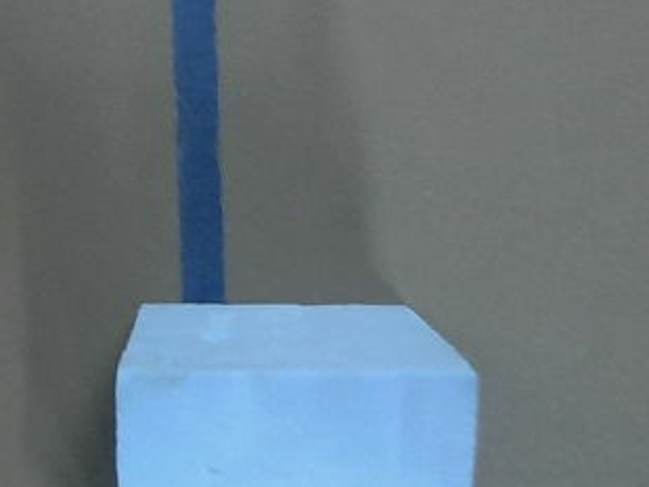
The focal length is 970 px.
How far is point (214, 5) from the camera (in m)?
0.221
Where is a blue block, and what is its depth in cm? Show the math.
Location: (298, 442)
Opposite edges: (118, 459), (472, 459)
Size in the image = 472 − 118 = 354 px
Actual size ≈ 5.9 cm
Depth = focal length × actual size ÷ size in the image = 970 × 5.9 ÷ 354 = 16.2 cm
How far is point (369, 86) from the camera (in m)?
0.225
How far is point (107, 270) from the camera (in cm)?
21.9
